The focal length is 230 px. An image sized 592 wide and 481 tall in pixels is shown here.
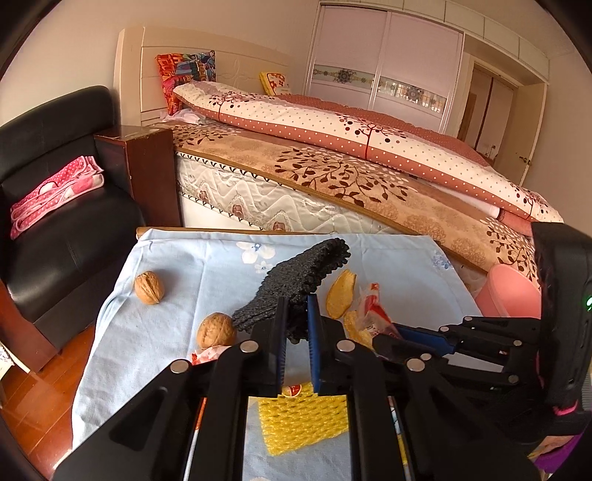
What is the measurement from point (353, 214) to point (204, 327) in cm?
43.3

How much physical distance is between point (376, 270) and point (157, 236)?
0.306m

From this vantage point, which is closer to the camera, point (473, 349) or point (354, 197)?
point (473, 349)

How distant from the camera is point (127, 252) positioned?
56.4 centimetres

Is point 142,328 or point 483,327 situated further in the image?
point 142,328

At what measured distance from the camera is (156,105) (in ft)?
2.925

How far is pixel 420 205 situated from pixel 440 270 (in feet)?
0.786

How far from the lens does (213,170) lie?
2.133 feet

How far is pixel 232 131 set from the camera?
0.785 metres

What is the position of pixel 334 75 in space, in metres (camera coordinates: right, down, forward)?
(0.452, -2.037, 2.182)

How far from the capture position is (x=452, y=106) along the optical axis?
5.727 feet

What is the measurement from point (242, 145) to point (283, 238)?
1.578 ft

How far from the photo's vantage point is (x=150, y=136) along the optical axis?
535 millimetres

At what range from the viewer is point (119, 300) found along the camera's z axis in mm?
186

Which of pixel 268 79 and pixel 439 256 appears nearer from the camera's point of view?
pixel 439 256

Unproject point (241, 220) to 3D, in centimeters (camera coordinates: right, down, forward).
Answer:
(-17.5, -7.3, 69.7)

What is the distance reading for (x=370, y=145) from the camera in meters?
0.631

